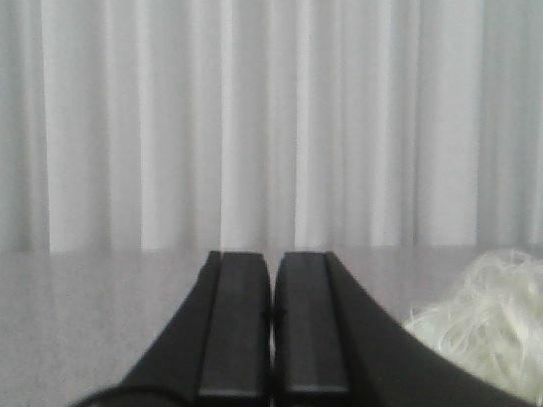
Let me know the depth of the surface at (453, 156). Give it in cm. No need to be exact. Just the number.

81

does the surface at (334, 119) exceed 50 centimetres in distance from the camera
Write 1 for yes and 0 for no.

1

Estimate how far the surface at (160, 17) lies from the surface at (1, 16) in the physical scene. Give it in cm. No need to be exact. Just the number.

25

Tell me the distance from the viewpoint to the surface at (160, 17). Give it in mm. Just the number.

761

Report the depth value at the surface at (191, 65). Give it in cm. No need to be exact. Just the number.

79

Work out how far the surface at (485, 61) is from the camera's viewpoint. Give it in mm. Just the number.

780

